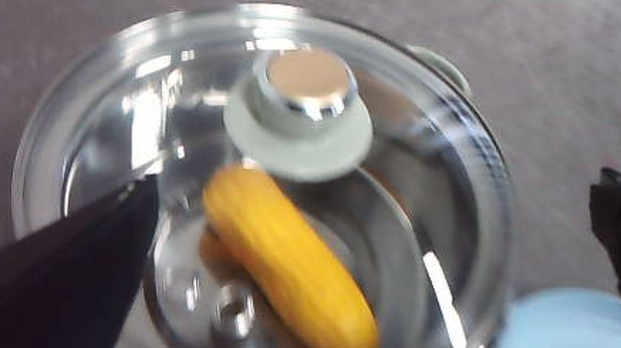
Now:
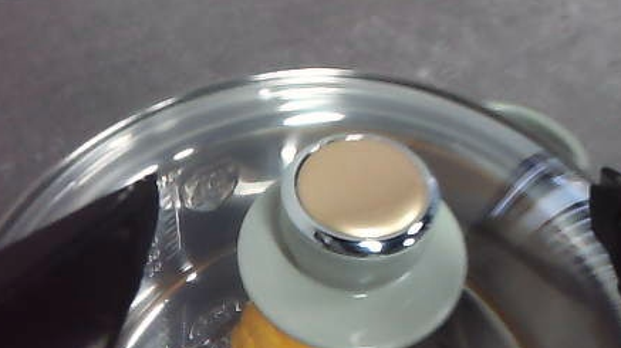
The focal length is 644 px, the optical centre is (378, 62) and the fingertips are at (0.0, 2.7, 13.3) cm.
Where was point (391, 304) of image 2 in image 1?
[322, 152]
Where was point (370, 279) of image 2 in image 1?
[309, 134]
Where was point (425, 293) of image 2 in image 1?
[343, 148]
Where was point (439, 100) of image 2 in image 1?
[368, 38]
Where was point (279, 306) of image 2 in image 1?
[252, 147]
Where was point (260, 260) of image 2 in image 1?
[239, 122]
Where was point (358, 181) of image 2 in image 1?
[306, 74]
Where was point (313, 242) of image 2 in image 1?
[276, 106]
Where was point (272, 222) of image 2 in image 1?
[247, 99]
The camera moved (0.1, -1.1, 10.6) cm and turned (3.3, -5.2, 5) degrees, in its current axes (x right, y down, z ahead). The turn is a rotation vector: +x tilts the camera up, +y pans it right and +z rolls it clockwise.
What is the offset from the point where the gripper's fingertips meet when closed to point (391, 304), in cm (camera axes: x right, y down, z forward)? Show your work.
Same point in image 1: (322, 152)
Lens distortion: small
Corrected for the turn = (322, 152) rotated by (-3.3, 5.2, -5) degrees = (390, 192)
Shift in y = 192 − 304 = -112 px
Pixels from centre = 192 − 62 = 130 px
Depth = (focal length × move down − pixels from centre × move ahead) / shift = (644 × (-1.1) − 130 × 10.6) / (-112) = (-708.4 − 1378) / (-112) = -2086.4 / (-112) = 18.6 cm
Right of the camera = (x − centre x) × depth / focal length = (391 − 378) × 18.6 / 644 = 0.4 cm
Down from the camera = (y − centre y) × depth / focal length = (304 − 62) × 18.6 / 644 = 7.0 cm
Offset = (right, down, depth) − fingertips = (0.4, 7.0, 18.6) − (0.0, 2.7, 13.3) = (0.4, 4.3, 5.3) cm
Is that point where the fingertips would close? no
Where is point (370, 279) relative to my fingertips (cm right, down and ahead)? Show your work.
Same point in image 1: (309, 134)
Lens distortion: small
Corrected for the turn = (309, 134) rotated by (-3.3, 5.2, -5) degrees = (375, 175)
Shift in y = 175 − 279 = -104 px
Pixels from centre = 175 − 62 = 113 px
Depth = (focal length × move down − pixels from centre × move ahead) / shift = (644 × (-1.1) − 113 × 10.6) / (-104) = (-708.4 − 1197.8) / (-104) = -1906.2 / (-104) = 18.3 cm
Right of the camera = (x − centre x) × depth / focal length = (370 − 378) × 18.3 / 644 = -0.2 cm
Down from the camera = (y − centre y) × depth / focal length = (279 − 62) × 18.3 / 644 = 6.2 cm
Offset = (right, down, depth) − fingertips = (-0.2, 6.2, 18.3) − (0.0, 2.7, 13.3) = (-0.2, 3.5, 5.0) cm
Is that point where the fingertips would close? no
